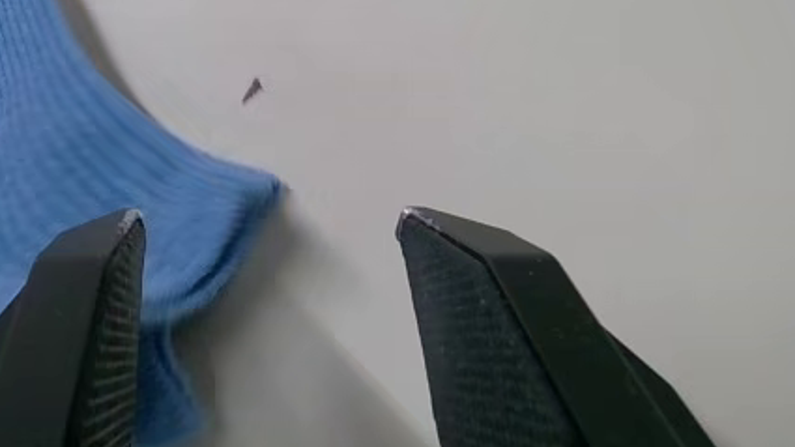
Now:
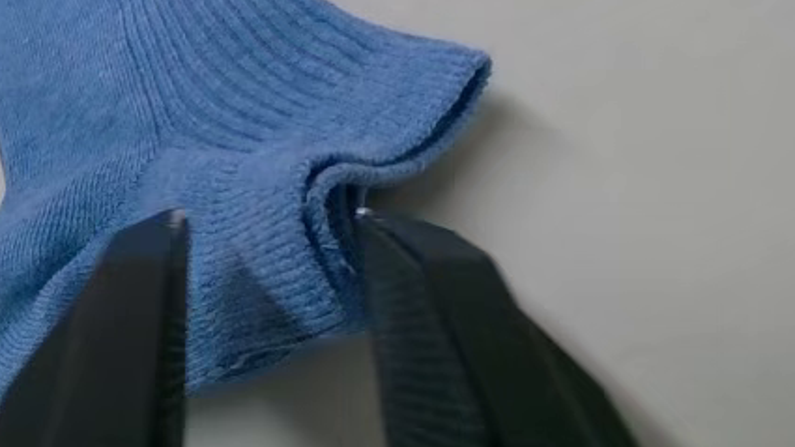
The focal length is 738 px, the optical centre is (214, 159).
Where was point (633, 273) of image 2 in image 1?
[391, 387]
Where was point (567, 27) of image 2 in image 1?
[356, 156]
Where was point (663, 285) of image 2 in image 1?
[413, 397]
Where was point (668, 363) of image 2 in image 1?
out of view
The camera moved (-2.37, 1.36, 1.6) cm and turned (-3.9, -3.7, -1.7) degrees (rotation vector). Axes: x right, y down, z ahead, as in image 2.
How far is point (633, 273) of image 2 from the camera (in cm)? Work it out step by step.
Match in image 1: (391, 387)
Lens distortion: small
Corrected for the turn = (391, 387) rotated by (3.9, 3.7, 1.7) degrees = (432, 342)
Shift in x = 432 - 633 = -201 px
Pixels from centre = 432 - 214 = 218 px
Depth = (focal length * move right - pixels from centre * move ahead) / shift = (738 * (-2.37) - 218 * 1.6) / (-201) = (-1749.06 - 348.8) / (-201) = -2097.86 / (-201) = 10.4 cm
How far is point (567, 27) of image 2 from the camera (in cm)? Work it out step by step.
Match in image 1: (356, 156)
Lens distortion: small
Corrected for the turn = (356, 156) rotated by (3.9, 3.7, 1.7) degrees = (407, 110)
Shift in x = 407 - 567 = -160 px
Pixels from centre = 407 - 214 = 193 px
Depth = (focal length * move right - pixels from centre * move ahead) / shift = (738 * (-2.37) - 193 * 1.6) / (-160) = (-1749.06 - 308.8) / (-160) = -2057.86 / (-160) = 12.9 cm
